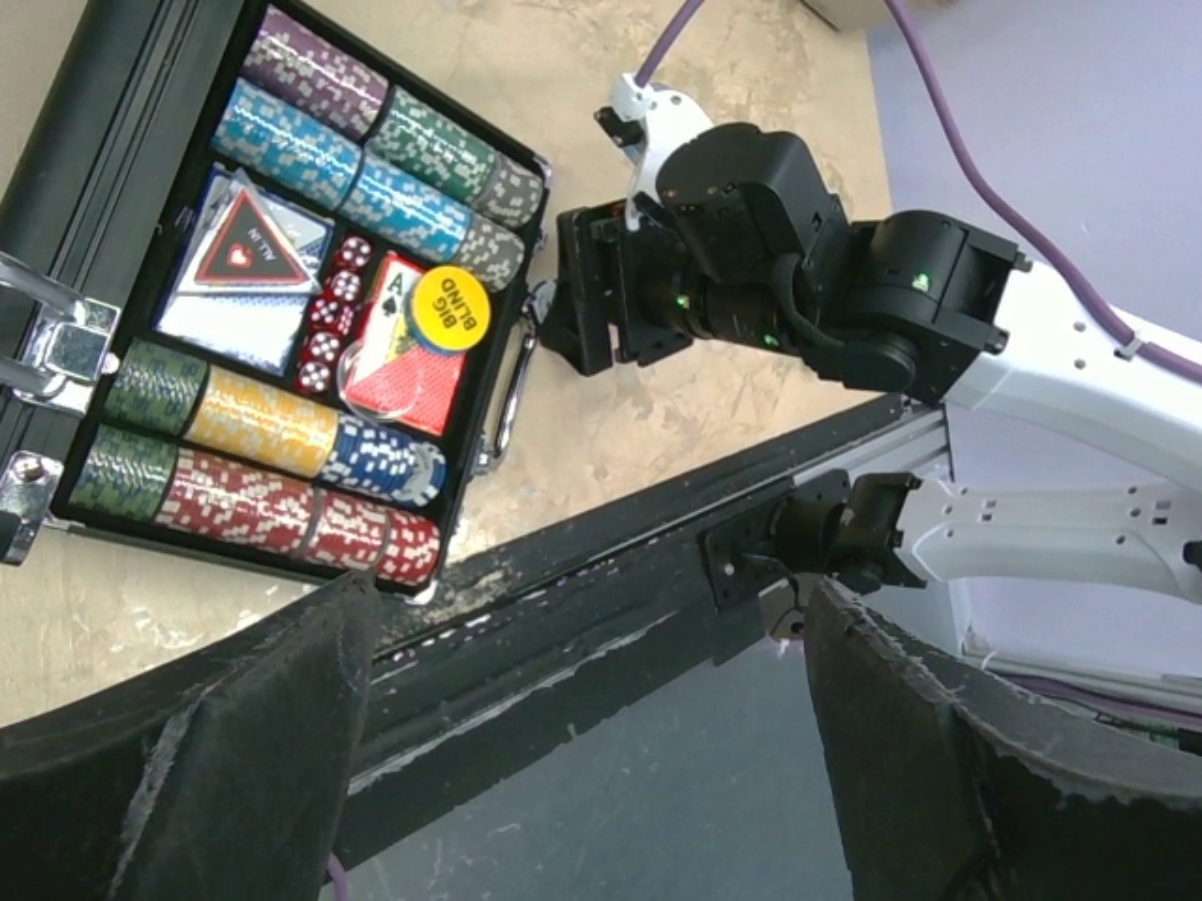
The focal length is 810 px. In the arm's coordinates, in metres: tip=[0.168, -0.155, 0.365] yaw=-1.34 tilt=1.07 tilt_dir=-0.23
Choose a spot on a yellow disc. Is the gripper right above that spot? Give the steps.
Yellow disc: at (449, 305)
Where the gripper would land: (205, 533)
Offset right in the picture ≈ 0.127 m
Offset up in the picture ≈ 0.134 m
Picture right, in the arm's axes = (cos(yaw), sin(yaw)) = (cos(-1.34), sin(-1.34)) = (0.229, -0.973)
Picture up, in the arm's axes = (-sin(yaw), cos(yaw)) = (0.973, 0.229)
Move = offset right × picture right + offset up × picture up = 0.127 × (0.229, -0.973) + 0.134 × (0.973, 0.229) = (0.159, -0.093) m
Target = tip + move = (0.168, -0.155) + (0.159, -0.093) = (0.327, -0.248) m
Length of the move = √(0.159² + (-0.093)²) = 0.184 m
Lined up (within 0.02 m)? 0.184 ≥ 0.02, so no
